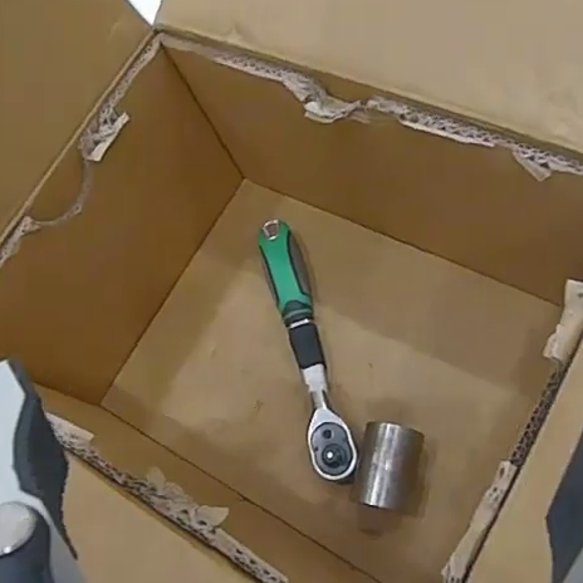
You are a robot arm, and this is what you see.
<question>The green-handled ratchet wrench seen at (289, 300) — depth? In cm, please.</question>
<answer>43.2 centimetres</answer>
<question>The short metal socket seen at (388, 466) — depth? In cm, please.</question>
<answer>37.0 centimetres</answer>
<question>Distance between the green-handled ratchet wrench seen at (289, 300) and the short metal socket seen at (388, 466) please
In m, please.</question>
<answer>0.134 metres</answer>
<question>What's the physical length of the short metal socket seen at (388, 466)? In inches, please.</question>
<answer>2.1 inches</answer>
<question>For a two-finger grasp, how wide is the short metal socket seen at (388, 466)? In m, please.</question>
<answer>0.037 metres</answer>
